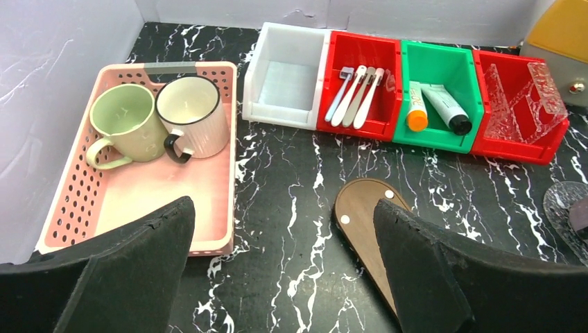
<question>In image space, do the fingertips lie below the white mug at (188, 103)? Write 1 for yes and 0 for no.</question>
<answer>1.</answer>
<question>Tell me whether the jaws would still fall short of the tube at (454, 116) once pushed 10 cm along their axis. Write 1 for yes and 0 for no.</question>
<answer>1</answer>
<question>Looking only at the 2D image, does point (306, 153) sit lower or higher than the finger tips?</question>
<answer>In the 2D image, point (306, 153) appears higher than the finger tips.</answer>
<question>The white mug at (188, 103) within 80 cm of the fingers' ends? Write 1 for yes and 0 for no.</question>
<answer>1</answer>
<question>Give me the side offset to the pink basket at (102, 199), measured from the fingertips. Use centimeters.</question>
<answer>Roughly 27 cm to the left for the pink basket.</answer>
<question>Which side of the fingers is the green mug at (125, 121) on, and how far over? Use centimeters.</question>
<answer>I'd say 24 cm to the left.</answer>
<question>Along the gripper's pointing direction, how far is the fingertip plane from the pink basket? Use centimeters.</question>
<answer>16 cm.</answer>
